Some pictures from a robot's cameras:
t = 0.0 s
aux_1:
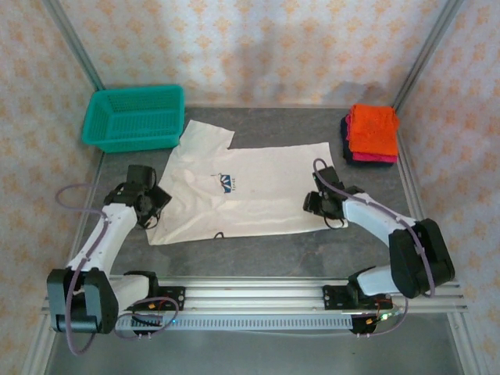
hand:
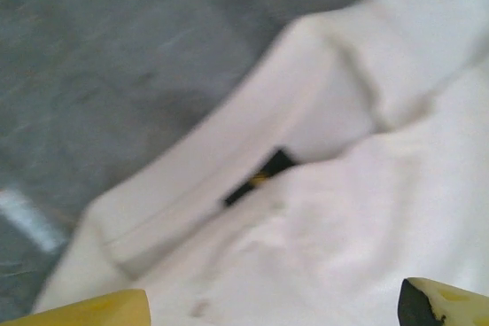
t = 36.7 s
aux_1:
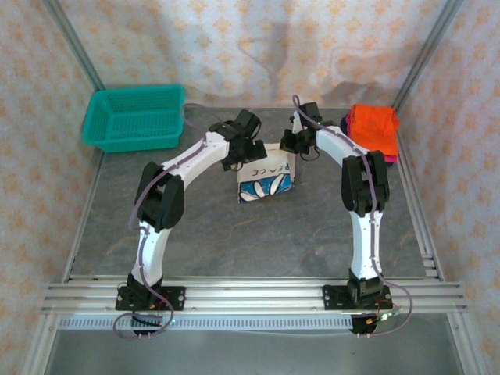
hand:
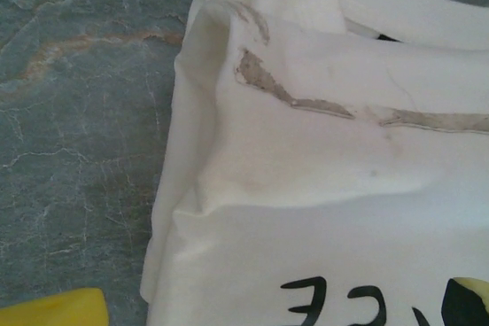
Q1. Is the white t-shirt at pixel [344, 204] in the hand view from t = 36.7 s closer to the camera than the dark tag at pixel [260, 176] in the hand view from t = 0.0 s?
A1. yes

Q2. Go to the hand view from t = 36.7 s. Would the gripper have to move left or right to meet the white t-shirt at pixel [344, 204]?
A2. right

